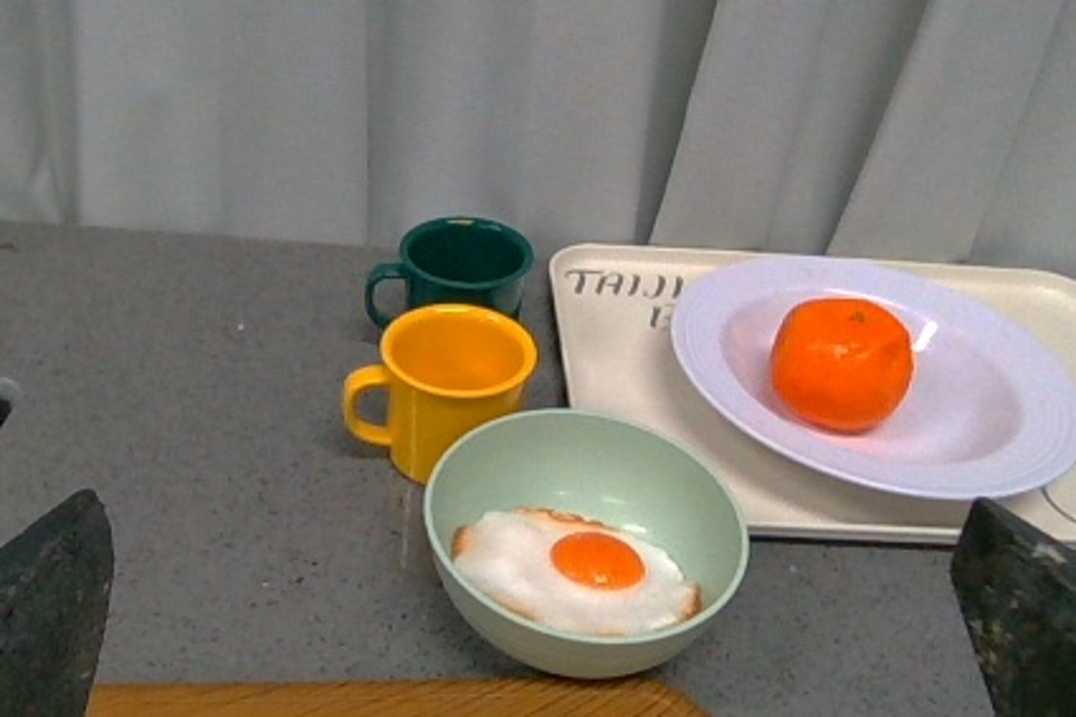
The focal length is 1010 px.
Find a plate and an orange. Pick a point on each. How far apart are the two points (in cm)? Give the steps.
Plate: at (986, 424), depth ≈ 58.4 cm
Orange: at (841, 353), depth ≈ 53.8 cm
Difference across the image ≈ 11.2 cm
Depth difference = 58.4 - 53.8 = 4.6 cm
Distance = √(difference across the image² + depth difference²) = √(11.2² + 4.6²) = 12.1 cm
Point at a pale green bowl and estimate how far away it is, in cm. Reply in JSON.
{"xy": [581, 462], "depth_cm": 48.6}
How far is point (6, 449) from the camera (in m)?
0.532
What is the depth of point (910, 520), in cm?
51.9
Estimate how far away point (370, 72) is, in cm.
66.7
